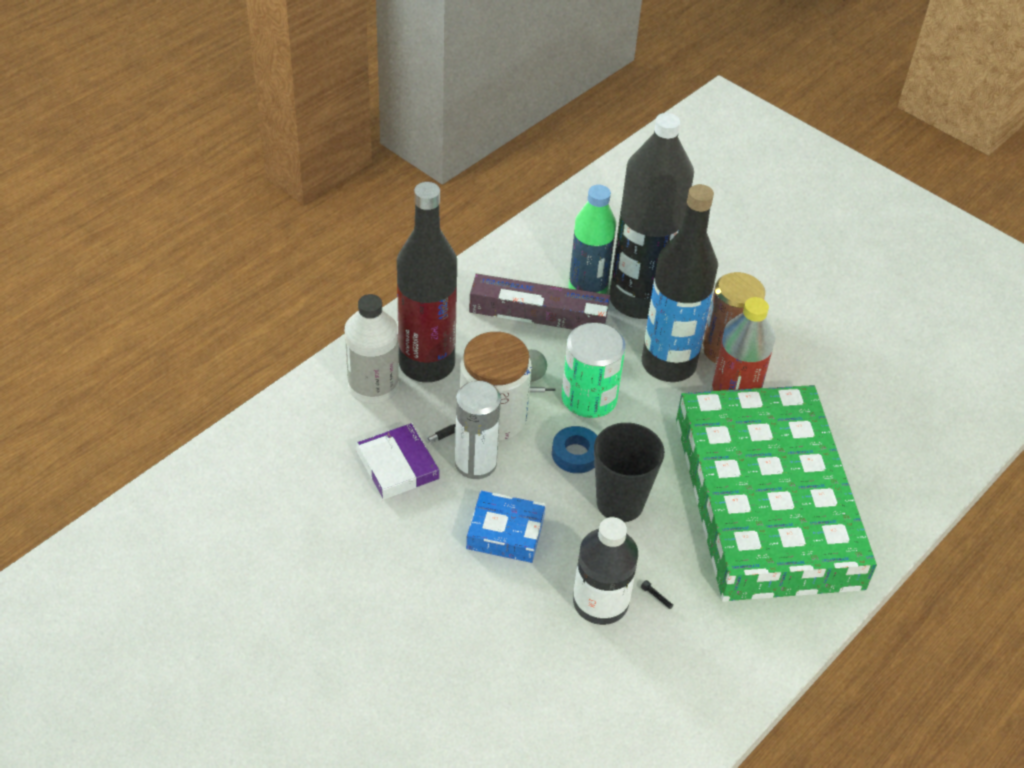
### Distance of the surface at (198, 457) from camera < 1.3 m? (Y/N)
N.

### Distance of the plug at (442, 433) from camera < 0.8 m? (Y/N)
N.

### Distance of the surface at (814, 390) from camera < 0.9 m? (Y/N)
N.

### Distance of the surface at (791, 575) from camera < 3 m? (Y/N)
Y.

### Distance of the box at (505, 526) from camera < 1.1 m? (Y/N)
N.

### Distance of the bottle at (649, 215) from camera < 2.3 m? (Y/N)
Y.

### i need the depth for the surface at (827, 464)
No need to be exact.
1.8 m.

### The surface at (814, 390) to the surface at (166, 223), how far? No need to be exact.
1.9 m.

